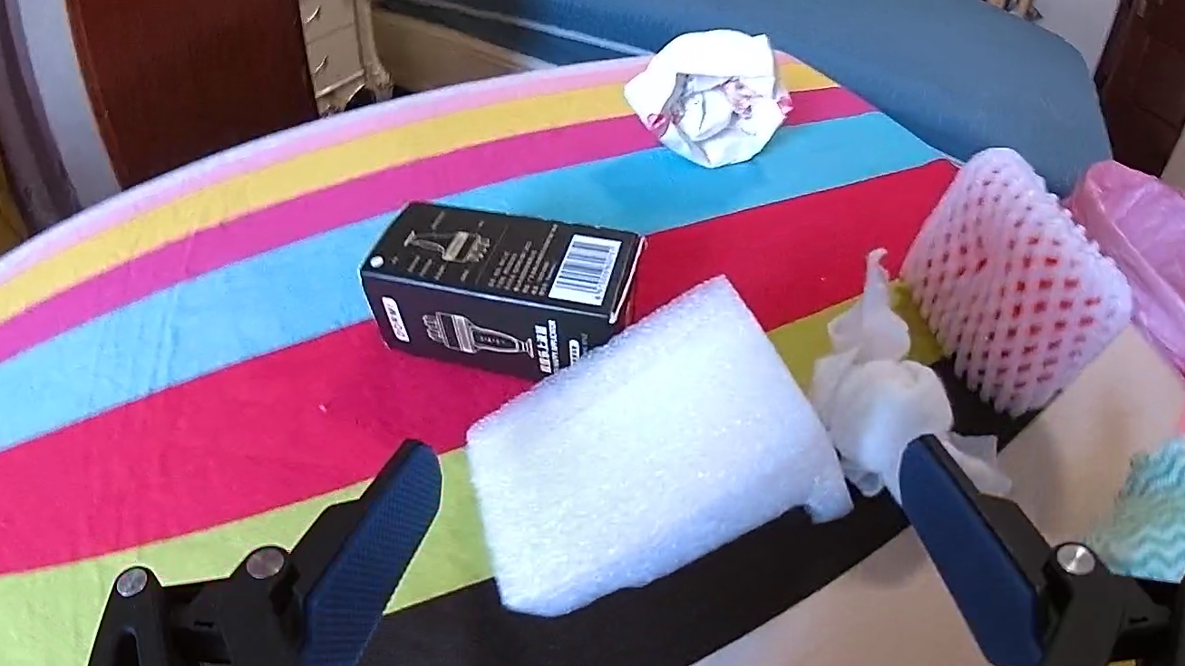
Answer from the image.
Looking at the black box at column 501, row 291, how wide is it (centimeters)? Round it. 5 centimeters
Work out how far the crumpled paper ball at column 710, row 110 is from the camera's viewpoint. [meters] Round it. 0.27 meters
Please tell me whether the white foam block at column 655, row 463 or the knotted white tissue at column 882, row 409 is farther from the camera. the knotted white tissue
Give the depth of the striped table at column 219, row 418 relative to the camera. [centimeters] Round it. 15 centimeters
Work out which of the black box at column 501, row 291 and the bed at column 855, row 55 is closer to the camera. the black box
